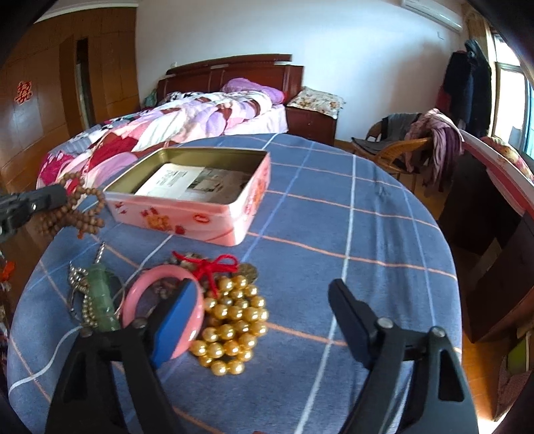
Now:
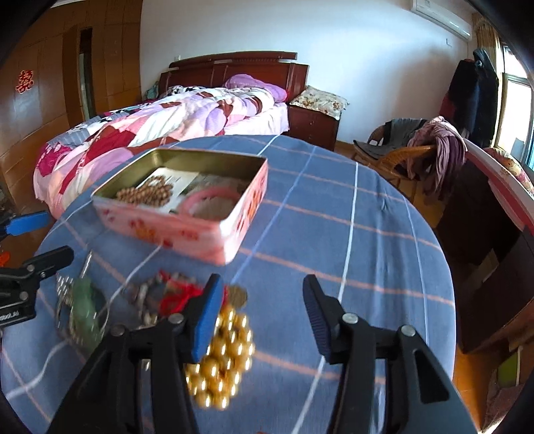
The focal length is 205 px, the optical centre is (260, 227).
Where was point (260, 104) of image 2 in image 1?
[258, 107]
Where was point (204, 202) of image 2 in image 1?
[212, 192]
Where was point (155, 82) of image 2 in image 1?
[153, 89]
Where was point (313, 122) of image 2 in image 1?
[311, 122]
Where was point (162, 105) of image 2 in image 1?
[162, 111]
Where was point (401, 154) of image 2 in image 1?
[398, 148]
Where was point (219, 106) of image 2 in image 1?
[219, 110]
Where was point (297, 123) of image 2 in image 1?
[295, 124]
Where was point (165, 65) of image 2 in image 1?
[162, 72]
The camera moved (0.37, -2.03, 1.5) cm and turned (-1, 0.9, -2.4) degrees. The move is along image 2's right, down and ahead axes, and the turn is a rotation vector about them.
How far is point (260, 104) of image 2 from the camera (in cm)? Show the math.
Same point in image 1: (258, 107)
Lens distortion: too large to triangulate
Estimated depth: about 132.3 cm
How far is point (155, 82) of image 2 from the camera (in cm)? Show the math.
Same point in image 1: (153, 89)
Lens distortion: too large to triangulate
Estimated depth: about 224.1 cm
